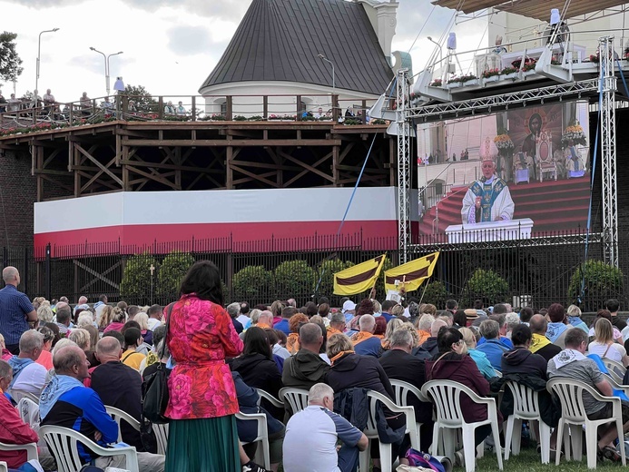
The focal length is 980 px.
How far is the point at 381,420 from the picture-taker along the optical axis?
8445mm

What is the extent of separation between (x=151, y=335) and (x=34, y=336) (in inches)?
135

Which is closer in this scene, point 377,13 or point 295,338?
point 295,338

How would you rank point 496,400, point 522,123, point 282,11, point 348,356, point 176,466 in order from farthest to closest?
point 282,11
point 522,123
point 496,400
point 348,356
point 176,466

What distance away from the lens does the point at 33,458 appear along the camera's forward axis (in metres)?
7.16

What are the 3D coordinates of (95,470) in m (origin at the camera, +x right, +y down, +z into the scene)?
(-1.58, 1.69, 7.06)

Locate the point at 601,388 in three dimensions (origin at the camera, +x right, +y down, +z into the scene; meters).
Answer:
(2.70, 1.43, 9.23)

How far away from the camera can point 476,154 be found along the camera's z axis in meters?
28.1

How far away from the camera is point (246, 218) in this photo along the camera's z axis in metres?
33.0

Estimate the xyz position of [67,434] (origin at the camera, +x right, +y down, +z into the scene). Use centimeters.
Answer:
(-176, 142, 700)

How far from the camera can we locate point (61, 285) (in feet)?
112

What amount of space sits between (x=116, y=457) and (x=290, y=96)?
28182mm

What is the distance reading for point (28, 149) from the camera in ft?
120

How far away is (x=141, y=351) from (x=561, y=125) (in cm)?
1817

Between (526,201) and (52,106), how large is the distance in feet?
58.4

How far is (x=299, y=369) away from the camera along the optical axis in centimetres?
877

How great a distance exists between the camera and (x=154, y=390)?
21.9ft

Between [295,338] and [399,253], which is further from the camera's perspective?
[399,253]

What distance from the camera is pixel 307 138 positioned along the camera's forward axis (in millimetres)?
33875

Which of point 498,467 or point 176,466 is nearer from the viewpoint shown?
point 176,466

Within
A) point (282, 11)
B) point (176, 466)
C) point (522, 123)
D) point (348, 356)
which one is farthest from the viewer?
point (282, 11)

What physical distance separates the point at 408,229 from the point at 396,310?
17.9m

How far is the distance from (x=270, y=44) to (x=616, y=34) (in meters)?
14.1
